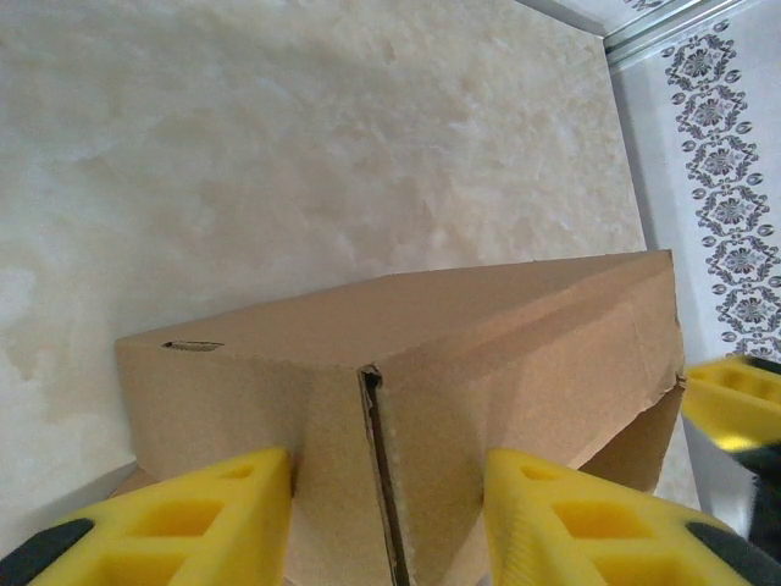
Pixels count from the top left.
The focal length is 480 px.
Vertical misalignment, gripper frame, to the brown cardboard box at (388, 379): how much and which way? Use mm. -> In the gripper frame, the brown cardboard box's up/down displacement from the approach line is 26 mm up.
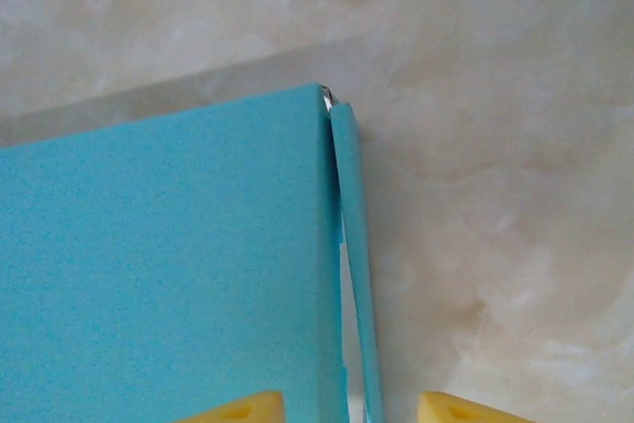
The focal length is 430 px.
Vertical misalignment, gripper frame, to the teal box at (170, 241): how much and which way? Use mm. -> In the gripper frame, the teal box's up/down displacement from the approach line is 16 mm up.
